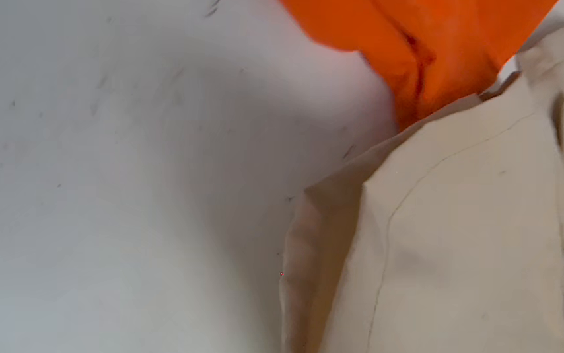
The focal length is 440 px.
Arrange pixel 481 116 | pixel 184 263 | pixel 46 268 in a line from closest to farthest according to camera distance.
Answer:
1. pixel 46 268
2. pixel 184 263
3. pixel 481 116

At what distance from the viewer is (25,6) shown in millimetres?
164

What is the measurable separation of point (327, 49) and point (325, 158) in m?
0.054

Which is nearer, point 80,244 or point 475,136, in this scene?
point 80,244

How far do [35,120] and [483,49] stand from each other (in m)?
0.238

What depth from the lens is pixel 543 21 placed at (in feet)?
1.108

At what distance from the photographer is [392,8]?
8.38 inches

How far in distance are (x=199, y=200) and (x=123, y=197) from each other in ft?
0.106

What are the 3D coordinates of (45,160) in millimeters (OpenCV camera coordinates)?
(-88, -6, 167)

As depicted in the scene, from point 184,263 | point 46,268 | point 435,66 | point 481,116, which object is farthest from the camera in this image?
point 481,116

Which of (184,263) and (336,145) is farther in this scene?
(336,145)

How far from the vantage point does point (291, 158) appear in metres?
0.221

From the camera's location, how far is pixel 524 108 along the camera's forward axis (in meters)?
0.273

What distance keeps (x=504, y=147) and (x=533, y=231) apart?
0.061 m

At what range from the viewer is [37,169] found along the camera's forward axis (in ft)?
0.543

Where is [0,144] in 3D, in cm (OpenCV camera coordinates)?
(-10.0, -1.1, 16.0)

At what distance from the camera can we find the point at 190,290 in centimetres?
19.4

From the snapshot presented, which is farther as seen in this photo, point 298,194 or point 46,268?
point 298,194

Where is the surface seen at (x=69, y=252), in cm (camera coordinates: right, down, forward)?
(-8.0, 2.7, 17.0)

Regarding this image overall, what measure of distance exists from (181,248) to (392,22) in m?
0.141

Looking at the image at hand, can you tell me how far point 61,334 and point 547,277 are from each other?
0.950 feet

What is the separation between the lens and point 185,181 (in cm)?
19.4

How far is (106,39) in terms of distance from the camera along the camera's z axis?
0.178 meters
